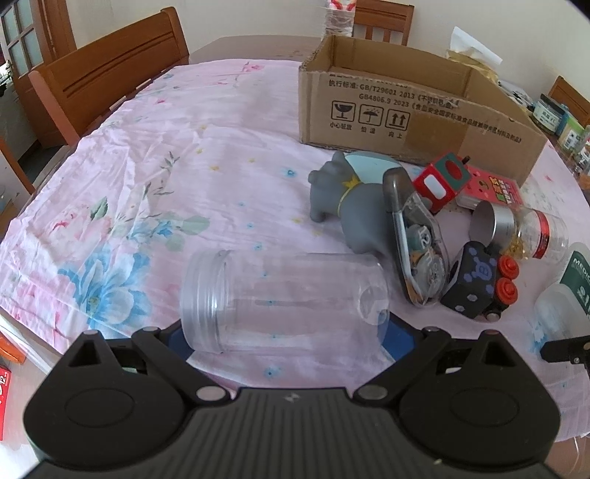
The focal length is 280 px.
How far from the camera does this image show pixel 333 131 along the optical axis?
23.1 centimetres

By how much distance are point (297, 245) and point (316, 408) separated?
13.4 cm

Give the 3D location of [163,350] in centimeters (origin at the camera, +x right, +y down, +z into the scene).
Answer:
(-4.1, 3.3, 7.6)

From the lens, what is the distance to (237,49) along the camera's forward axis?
485 mm

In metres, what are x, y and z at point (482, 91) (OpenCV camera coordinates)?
(0.286, -0.237, 0.289)

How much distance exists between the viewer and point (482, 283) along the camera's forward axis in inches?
5.39

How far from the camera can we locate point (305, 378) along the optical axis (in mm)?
134

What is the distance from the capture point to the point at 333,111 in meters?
0.21

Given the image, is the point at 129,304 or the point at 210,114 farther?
the point at 210,114

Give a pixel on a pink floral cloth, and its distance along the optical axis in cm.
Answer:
(147, 177), 21.8 cm

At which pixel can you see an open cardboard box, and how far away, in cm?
[412,107], 19.3 cm

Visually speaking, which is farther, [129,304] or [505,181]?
[505,181]

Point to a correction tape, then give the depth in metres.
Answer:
(412, 243), 0.138 metres

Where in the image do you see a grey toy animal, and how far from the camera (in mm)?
(353, 206), 158 mm

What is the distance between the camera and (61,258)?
169mm

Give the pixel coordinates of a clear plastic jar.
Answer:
[284, 299]

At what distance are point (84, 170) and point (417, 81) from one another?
49.6 cm

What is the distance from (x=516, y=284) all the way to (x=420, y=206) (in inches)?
4.90

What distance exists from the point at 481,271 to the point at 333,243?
0.334 feet

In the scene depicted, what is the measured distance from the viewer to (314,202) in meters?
0.18

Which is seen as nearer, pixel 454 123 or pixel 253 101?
pixel 454 123

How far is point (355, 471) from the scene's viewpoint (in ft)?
0.12
